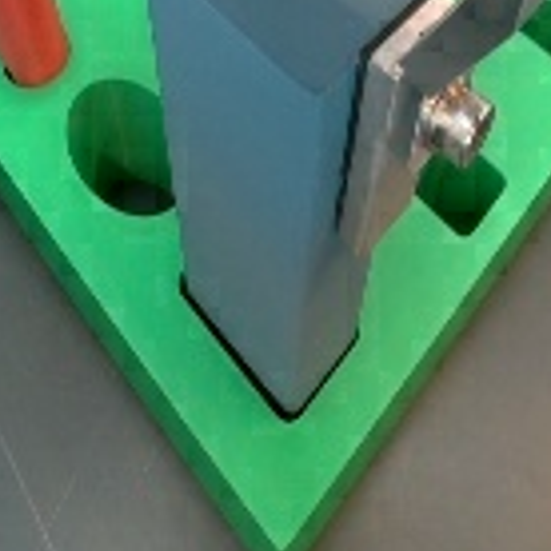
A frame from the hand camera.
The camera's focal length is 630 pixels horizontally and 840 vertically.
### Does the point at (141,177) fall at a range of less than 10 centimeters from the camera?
No

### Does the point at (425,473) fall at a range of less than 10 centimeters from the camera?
No

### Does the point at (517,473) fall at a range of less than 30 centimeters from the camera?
Yes

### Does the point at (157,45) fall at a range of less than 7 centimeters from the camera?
No

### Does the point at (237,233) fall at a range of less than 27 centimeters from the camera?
Yes

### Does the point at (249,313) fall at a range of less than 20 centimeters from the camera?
Yes

